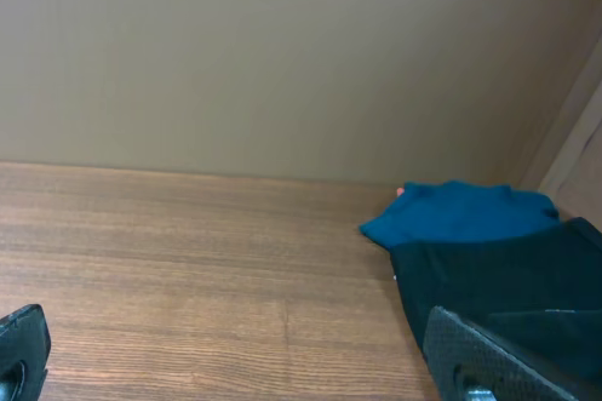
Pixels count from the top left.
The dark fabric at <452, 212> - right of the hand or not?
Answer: Yes.
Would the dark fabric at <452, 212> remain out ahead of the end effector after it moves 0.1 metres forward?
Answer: Yes.
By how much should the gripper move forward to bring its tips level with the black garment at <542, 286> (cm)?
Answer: Roughly 23.2 centimetres.
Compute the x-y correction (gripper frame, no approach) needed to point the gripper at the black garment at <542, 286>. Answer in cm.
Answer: Right by 28.6 centimetres, then down by 17.8 centimetres.
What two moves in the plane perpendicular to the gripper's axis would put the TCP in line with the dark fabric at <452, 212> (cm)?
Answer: Right by 24.3 centimetres, then down by 15.4 centimetres.
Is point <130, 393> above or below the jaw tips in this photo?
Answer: Below.
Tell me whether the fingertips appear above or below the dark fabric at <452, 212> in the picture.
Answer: Below.
